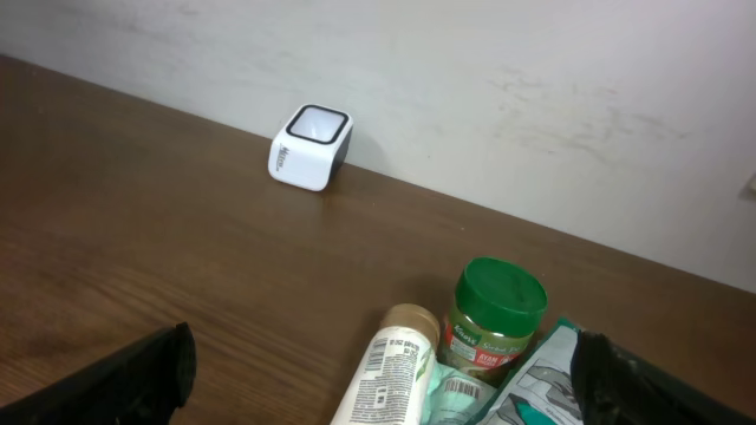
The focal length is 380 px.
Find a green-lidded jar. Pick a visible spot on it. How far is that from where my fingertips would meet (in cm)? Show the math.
Where the fingertips would meet: pixel (373, 352), depth ≈ 9.5 cm
Green-lidded jar: pixel (491, 320), depth ≈ 26.9 cm
Ahead = object depth - fingertip depth = 26.9 - 9.5 = 17.4 cm
Right of the fingertips ≈ 8.3 cm
Down from the fingertips ≈ 4.2 cm
Straight-line distance = √(ahead² + right² + down²) = √(17.4² + 8.3² + 4.2²) = 19.7 cm
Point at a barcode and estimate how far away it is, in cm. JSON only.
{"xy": [379, 346], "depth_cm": 26.9}
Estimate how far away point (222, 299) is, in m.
0.332
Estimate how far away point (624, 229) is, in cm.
57.9
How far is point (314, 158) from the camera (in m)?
0.524
